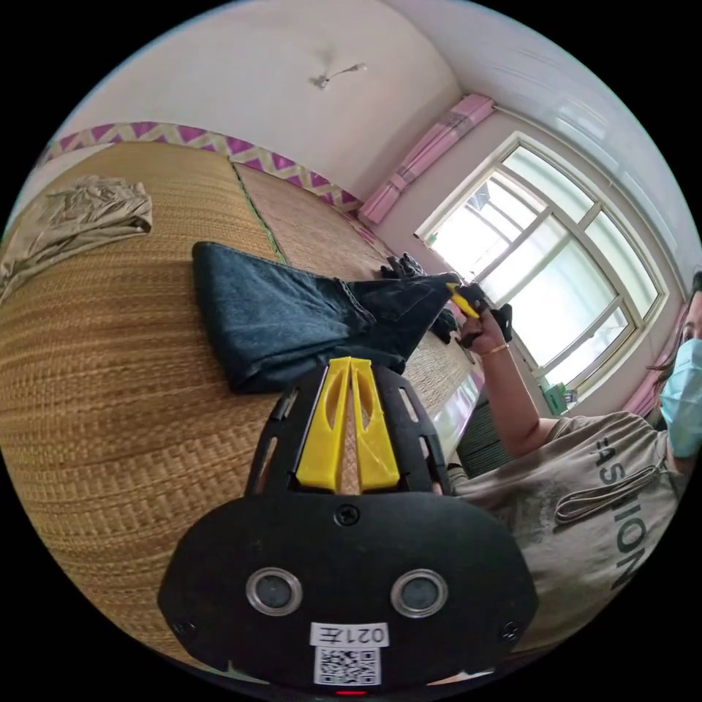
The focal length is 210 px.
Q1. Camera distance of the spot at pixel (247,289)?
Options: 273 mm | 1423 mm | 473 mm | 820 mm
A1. 273 mm

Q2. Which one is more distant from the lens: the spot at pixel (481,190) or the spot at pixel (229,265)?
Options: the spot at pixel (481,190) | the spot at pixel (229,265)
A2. the spot at pixel (481,190)

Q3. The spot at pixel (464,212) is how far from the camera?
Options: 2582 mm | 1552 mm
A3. 1552 mm

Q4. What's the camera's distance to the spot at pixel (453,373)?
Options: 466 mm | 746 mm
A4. 746 mm

